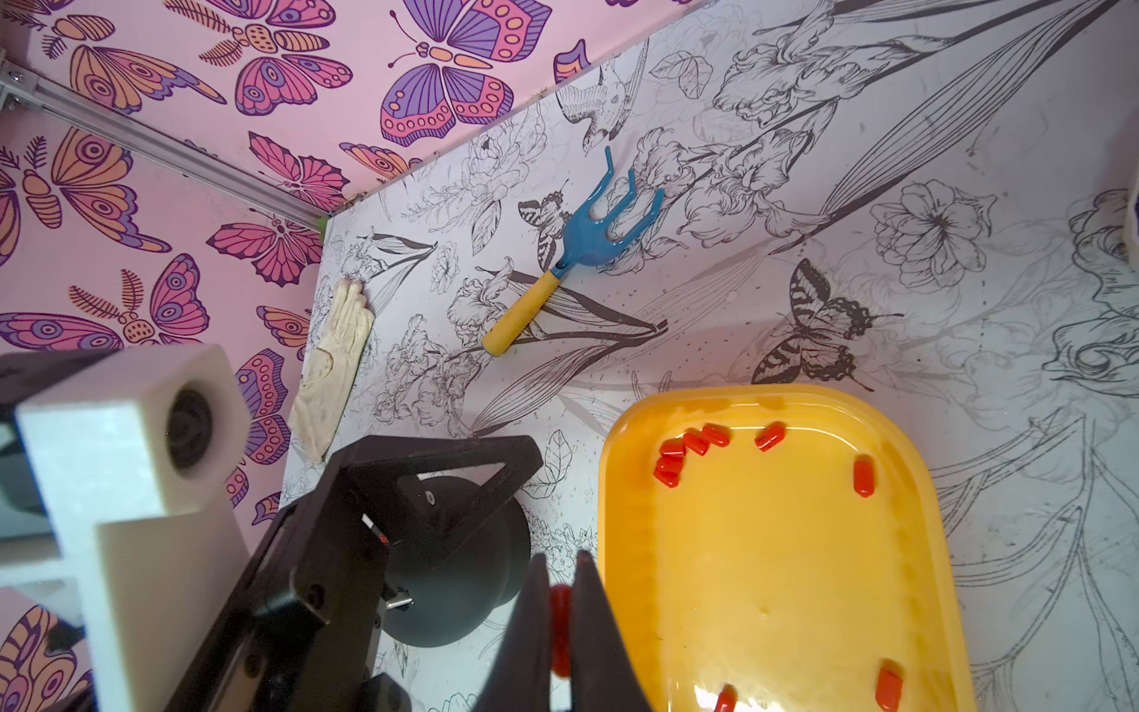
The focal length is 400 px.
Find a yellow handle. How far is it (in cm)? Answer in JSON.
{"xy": [516, 320], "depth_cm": 39.8}
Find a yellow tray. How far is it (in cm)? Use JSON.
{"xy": [777, 582], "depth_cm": 24.9}
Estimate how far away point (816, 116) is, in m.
0.291
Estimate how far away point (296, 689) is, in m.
0.117
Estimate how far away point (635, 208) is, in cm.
36.5
